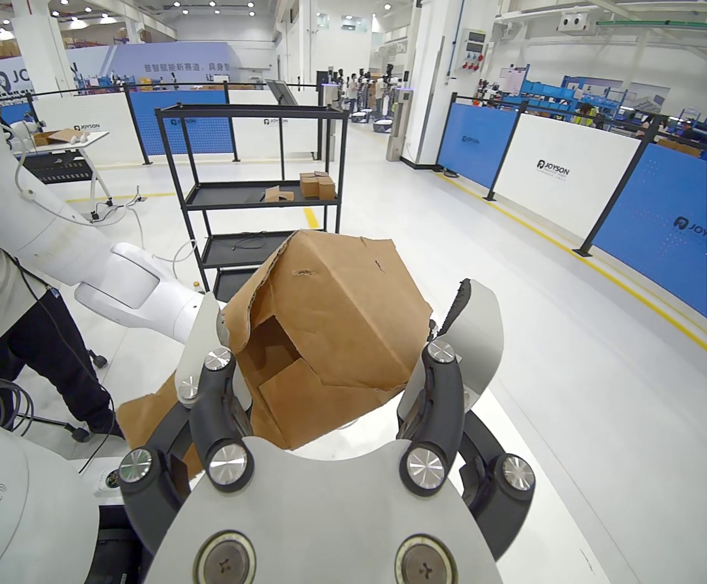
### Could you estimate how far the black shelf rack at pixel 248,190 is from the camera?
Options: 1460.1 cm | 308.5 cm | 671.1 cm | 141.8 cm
141.8 cm

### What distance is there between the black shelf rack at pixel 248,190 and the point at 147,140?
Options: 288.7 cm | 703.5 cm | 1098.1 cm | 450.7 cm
288.7 cm

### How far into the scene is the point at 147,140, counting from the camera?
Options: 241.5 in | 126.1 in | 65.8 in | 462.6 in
126.1 in

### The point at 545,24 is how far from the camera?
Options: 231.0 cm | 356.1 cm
356.1 cm

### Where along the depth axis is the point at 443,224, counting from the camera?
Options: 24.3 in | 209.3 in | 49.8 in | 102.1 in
102.1 in

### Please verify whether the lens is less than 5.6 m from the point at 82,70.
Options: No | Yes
Yes

